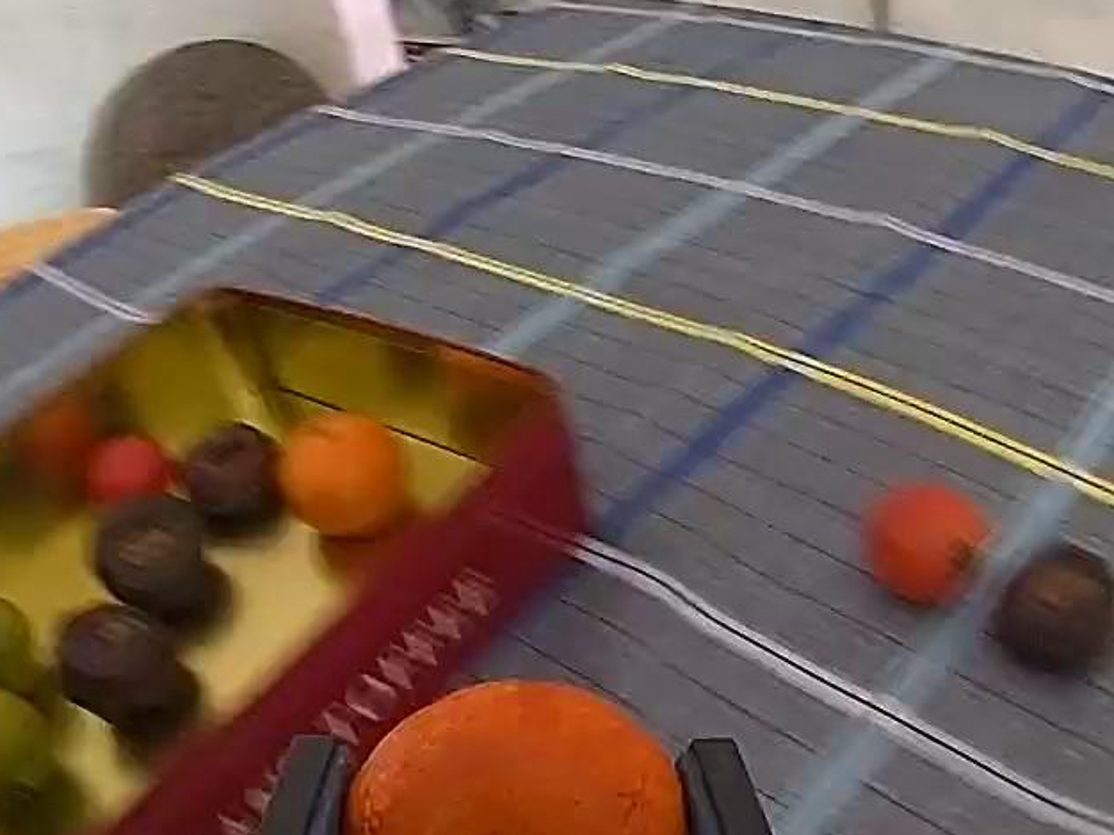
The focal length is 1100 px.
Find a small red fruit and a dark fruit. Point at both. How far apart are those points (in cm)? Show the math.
Small red fruit: pixel (920, 542), depth ~ 27.0 cm
Dark fruit: pixel (1056, 604), depth ~ 24.8 cm
Difference in the image plane ~ 3.3 cm
Depth difference = 27.0 - 24.8 = 2.2 cm
Distance = sqrt(difference in the image plane**2 + depth difference**2) = sqrt(3.3**2 + 2.2**2) = 4.0 cm
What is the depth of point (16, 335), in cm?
53.3
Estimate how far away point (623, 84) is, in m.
0.621
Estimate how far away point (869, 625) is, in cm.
28.2
